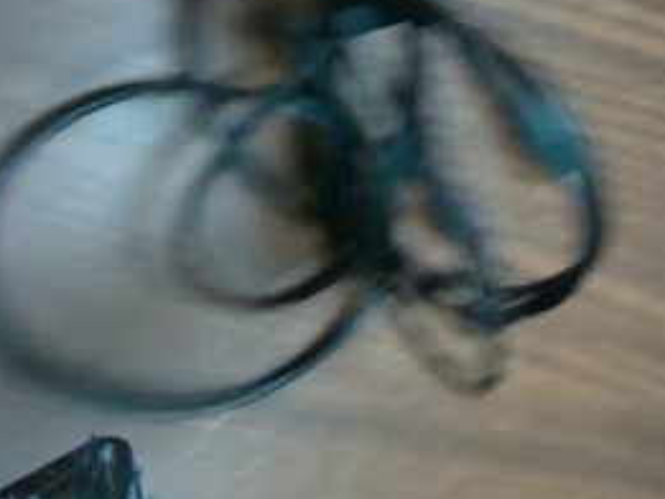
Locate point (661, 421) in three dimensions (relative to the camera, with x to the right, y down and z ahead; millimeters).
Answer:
(143, 76, 347)

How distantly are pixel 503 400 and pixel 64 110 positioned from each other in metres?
0.183

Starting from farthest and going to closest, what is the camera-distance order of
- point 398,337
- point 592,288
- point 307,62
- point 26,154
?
point 592,288 → point 398,337 → point 307,62 → point 26,154

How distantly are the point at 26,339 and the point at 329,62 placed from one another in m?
0.123

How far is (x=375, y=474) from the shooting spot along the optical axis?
12.01 inches

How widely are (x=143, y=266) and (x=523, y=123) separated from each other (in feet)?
0.469

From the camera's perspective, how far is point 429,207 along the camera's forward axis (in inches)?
11.80

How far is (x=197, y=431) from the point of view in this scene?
11.13 inches

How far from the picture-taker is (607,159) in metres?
0.323

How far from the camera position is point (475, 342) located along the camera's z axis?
312 millimetres

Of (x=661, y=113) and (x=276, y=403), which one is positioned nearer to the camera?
(x=276, y=403)

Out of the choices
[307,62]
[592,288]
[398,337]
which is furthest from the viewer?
[592,288]

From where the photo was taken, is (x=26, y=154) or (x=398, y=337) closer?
(x=26, y=154)

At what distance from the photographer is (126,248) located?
0.269 m

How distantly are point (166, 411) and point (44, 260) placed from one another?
5.9cm

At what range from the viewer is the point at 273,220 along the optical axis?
282 millimetres

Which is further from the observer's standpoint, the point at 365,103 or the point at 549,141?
the point at 549,141

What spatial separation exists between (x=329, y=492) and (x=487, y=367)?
0.236 feet

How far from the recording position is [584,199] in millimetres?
321

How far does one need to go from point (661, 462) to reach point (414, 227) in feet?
0.530

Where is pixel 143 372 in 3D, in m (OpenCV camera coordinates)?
(-0.055, 0.037, 0.275)

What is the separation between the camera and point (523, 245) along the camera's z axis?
0.315 m

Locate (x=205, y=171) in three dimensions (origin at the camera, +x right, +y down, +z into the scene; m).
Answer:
(-0.038, -0.025, 0.274)
